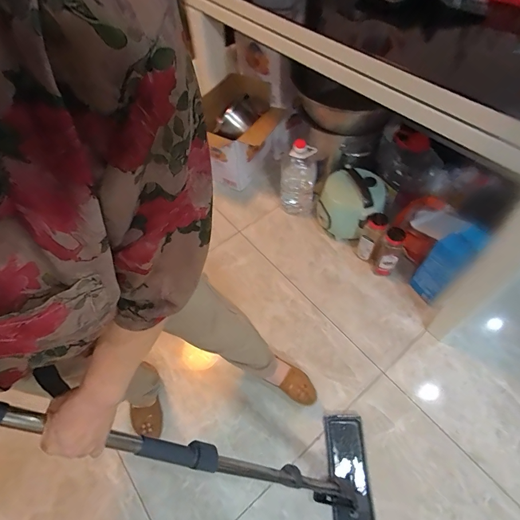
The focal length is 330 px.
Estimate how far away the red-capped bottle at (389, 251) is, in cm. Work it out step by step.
Edges: (398, 227), (379, 275)
Real span ≈ 19.7 cm
Apparent span = √((398 − 379)² + (275 − 227)²) = 52 px
Distance from the camera = focal length × real span / apparent span = 330 × 19.7 / 52 = 125.0 cm
